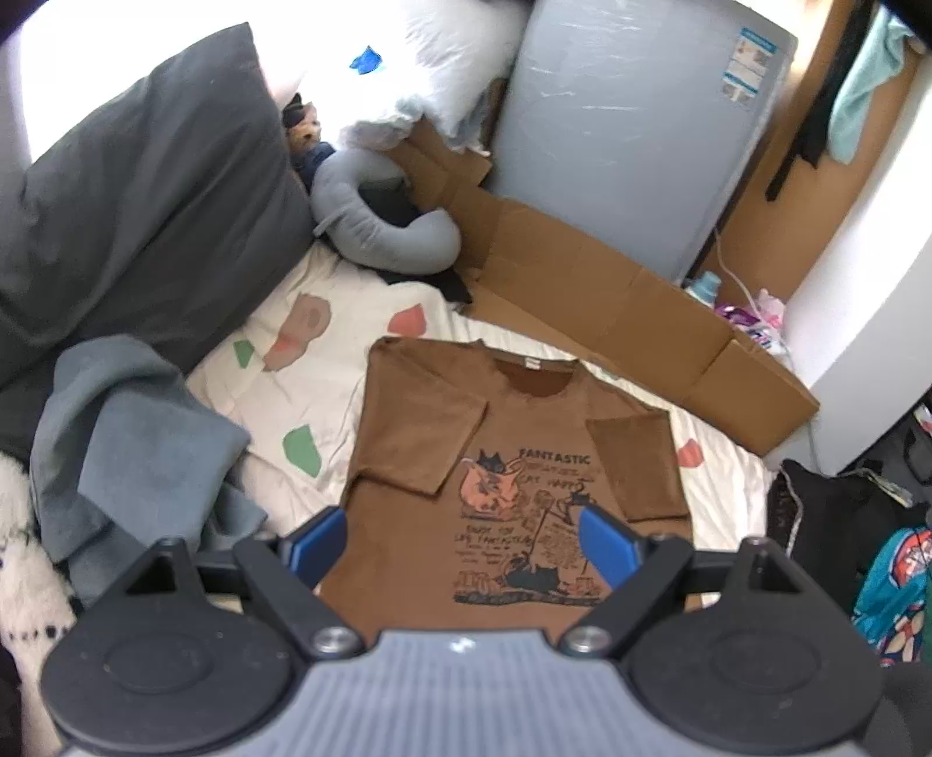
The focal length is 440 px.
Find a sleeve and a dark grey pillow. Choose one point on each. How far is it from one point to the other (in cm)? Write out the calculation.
Sleeve: pixel (419, 421), depth ≈ 62.1 cm
Dark grey pillow: pixel (156, 224), depth ≈ 41.1 cm
Offset across the image ≈ 41.0 cm
Depth offset = 62.1 - 41.1 = 21.0 cm
Total distance = √(offset across the image² + depth offset²) = √(41.0² + 21.0²) = 46.1 cm
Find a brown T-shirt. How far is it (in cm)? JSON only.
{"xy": [480, 458], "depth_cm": 61.0}
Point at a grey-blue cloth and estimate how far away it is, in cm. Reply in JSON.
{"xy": [131, 463], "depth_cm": 36.4}
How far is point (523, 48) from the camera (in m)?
0.544
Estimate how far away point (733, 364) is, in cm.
67.8
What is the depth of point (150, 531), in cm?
33.9
